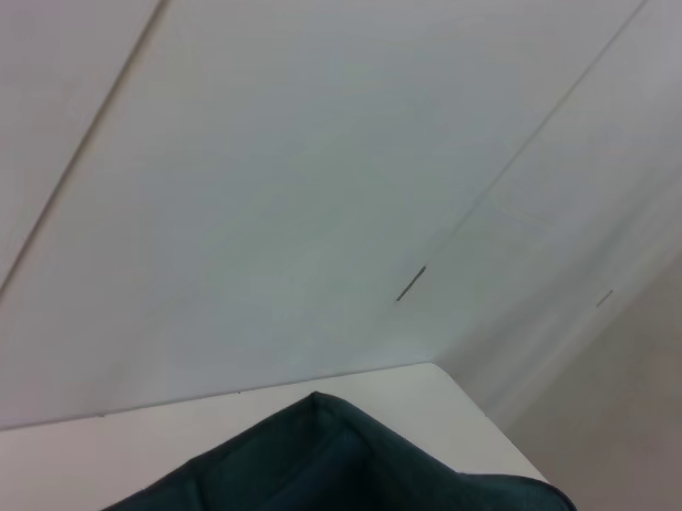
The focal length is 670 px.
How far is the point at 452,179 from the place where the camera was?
20.71 inches

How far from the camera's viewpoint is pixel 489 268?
2.407 feet

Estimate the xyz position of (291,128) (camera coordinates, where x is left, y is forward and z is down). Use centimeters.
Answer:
(2.7, 36.4, -6.8)

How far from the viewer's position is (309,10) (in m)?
0.314

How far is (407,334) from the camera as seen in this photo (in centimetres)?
71.9

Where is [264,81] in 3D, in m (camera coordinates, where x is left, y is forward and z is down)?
(0.037, 0.328, -0.084)

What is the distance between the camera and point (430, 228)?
56.4cm

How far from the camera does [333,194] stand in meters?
0.434

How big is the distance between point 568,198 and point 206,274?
46.6 centimetres

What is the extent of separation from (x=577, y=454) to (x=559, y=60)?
1.336 m

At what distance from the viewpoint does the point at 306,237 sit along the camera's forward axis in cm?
45.0

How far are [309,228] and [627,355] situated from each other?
133.2 cm

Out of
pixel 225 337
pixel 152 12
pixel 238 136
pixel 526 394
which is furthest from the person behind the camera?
pixel 526 394

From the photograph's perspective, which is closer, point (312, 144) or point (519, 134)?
point (312, 144)

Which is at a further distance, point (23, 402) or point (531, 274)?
point (531, 274)

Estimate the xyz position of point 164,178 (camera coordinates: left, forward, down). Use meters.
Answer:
(0.086, 0.330, -0.038)

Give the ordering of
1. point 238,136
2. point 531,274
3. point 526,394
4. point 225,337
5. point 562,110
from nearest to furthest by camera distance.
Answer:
point 238,136
point 225,337
point 562,110
point 531,274
point 526,394

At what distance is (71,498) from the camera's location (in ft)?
1.253

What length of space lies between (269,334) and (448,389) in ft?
1.211

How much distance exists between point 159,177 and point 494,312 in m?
0.622

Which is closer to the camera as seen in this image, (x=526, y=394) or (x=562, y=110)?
(x=562, y=110)

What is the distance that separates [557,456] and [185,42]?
158.4 centimetres

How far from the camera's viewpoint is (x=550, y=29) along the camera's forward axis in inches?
18.13
